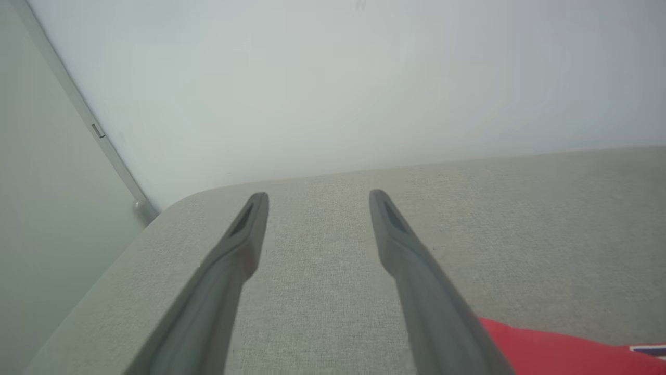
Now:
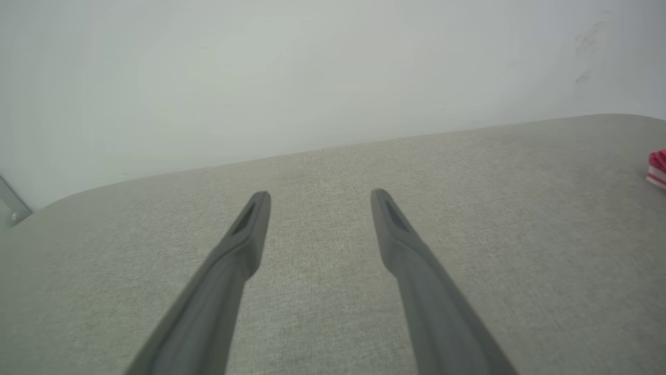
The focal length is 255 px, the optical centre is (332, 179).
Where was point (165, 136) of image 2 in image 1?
[266, 143]
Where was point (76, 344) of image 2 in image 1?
[259, 335]
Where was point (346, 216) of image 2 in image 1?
[471, 244]
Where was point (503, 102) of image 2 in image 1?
[609, 119]
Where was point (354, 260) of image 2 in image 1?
[490, 289]
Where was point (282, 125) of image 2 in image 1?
[372, 137]
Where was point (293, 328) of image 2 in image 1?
hidden
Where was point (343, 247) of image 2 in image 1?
[476, 275]
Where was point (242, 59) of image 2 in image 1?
[343, 76]
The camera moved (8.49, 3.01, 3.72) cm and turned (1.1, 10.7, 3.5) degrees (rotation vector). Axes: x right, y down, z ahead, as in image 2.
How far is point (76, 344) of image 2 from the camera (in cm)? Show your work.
Match in image 1: (259, 335)
Lens distortion: too large to triangulate
Estimated depth ≈ 16.4 cm
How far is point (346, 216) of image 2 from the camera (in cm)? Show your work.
Match in image 1: (471, 244)
Lens distortion: small
With the camera's turn undone = (471, 244) rotated by (-1.1, -10.7, -3.5) degrees = (418, 237)
Parallax in x = 418 − 346 = 72 px
Pixels from centre = 418 − 332 = 86 px
Depth = (focal length × move right − pixels from centre × move ahead) / parallax = (255 × 8.49 − 86 × 3.72) / 72 = (2164.95 − 319.92) / 72 = 1845.03 / 72 = 25.6 cm
